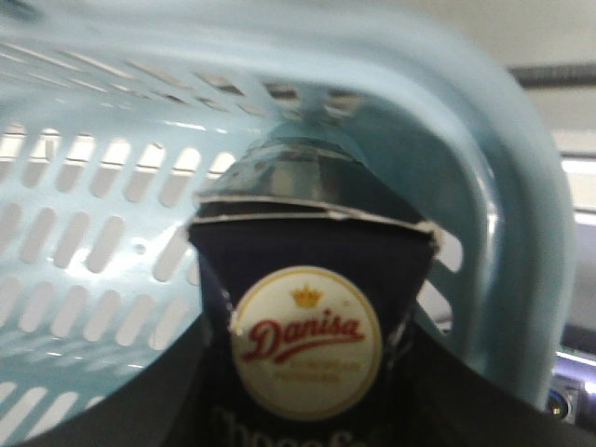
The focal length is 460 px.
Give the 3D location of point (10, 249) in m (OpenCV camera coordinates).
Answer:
(-0.150, 0.021, 0.242)

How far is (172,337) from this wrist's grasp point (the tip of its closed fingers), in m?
0.148

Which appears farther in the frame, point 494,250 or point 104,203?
point 104,203

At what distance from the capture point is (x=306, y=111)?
16.5cm

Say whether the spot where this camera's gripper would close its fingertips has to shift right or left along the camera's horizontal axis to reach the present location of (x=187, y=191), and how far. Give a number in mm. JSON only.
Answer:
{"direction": "left", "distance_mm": 55}

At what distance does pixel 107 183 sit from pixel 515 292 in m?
0.195

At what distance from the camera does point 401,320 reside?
0.236ft

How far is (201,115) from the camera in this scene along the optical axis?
8.17 inches

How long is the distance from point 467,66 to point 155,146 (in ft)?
0.563

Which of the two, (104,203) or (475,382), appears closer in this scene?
(475,382)

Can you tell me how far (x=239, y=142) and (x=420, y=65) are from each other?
141 mm

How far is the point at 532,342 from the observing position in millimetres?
101

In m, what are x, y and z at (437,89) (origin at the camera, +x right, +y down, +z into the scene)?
(0.025, -0.021, 0.083)

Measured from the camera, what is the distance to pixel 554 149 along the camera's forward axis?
90 mm

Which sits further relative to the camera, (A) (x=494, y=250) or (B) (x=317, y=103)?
(B) (x=317, y=103)

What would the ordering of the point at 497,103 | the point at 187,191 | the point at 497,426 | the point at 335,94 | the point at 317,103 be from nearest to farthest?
the point at 497,426
the point at 497,103
the point at 335,94
the point at 317,103
the point at 187,191

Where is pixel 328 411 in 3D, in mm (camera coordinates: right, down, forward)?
(5, 33, 75)

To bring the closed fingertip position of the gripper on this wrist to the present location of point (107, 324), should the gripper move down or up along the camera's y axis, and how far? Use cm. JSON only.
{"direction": "down", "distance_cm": 3.2}

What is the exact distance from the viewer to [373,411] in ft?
0.251

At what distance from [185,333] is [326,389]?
33 millimetres

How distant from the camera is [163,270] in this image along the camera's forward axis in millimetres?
239

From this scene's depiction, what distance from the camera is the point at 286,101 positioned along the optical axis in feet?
0.496

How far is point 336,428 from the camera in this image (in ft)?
0.248

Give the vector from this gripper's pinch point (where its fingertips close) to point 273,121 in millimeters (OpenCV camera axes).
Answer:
(-11, -67, 75)

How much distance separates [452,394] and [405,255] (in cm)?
2.2

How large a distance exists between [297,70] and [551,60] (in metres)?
0.107

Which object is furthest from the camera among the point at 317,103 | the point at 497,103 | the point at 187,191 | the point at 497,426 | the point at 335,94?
the point at 187,191
